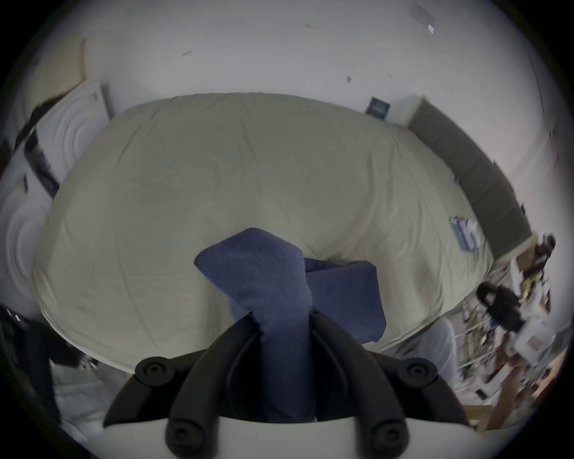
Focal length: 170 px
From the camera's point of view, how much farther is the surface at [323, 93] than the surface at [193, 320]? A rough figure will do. It's 58 cm deeper.
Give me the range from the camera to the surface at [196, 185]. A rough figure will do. The camera is 35 cm from the surface at [196, 185].
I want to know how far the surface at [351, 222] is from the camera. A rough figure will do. Estimated at 35 cm.
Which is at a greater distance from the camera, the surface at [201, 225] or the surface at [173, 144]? The surface at [173, 144] is the more distant one.
